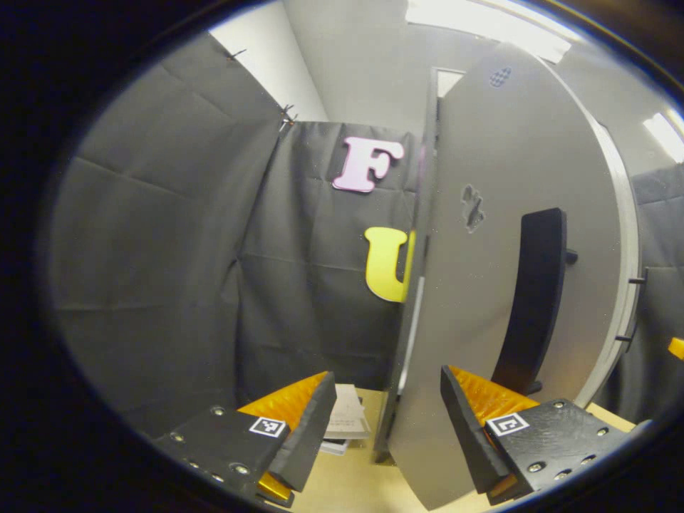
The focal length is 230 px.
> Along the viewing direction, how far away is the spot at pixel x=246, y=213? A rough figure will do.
Close to 103 centimeters.
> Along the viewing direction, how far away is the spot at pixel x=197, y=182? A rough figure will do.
Close to 72 centimeters.
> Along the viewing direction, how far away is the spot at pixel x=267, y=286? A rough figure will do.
Close to 100 centimeters.
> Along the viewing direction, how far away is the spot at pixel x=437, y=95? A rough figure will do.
Close to 37 centimeters.
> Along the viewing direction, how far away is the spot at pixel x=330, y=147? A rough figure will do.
Close to 117 centimeters.
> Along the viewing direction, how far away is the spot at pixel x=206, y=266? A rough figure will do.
Close to 81 centimeters.
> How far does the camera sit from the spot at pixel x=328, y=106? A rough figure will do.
It's roughly 270 centimeters from the lens.
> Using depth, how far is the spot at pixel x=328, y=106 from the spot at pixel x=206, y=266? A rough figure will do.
Estimated: 319 centimeters.
